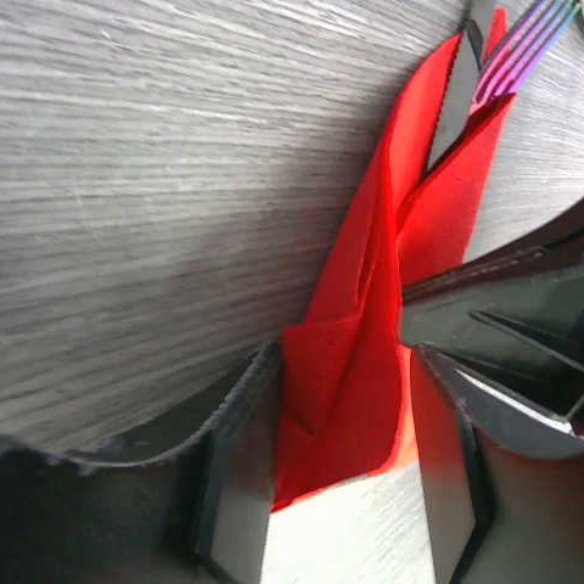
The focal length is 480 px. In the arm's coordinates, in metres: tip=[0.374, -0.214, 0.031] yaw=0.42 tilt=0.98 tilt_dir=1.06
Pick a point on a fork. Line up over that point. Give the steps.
Fork: pixel (540, 24)
Going straight down, the gripper lands at: (299, 334)
Offset right in the image ≈ 0.126 m
Offset up in the image ≈ 0.107 m
Image right, in the arm's axes = (cos(yaw), sin(yaw)) = (cos(0.42), sin(0.42)) = (0.913, 0.408)
Image up, in the arm's axes = (-sin(yaw), cos(yaw)) = (-0.408, 0.913)
Move = offset right × image right + offset up × image up = 0.126 × (0.913, 0.408) + 0.107 × (-0.408, 0.913) = (0.071, 0.149) m
Target = tip + move = (0.374, -0.214) + (0.071, 0.149) = (0.445, -0.065) m
Length of the move = √(0.071² + 0.149²) = 0.165 m
Already lined up (within 0.02 m)? 0.165 ≥ 0.02, so no
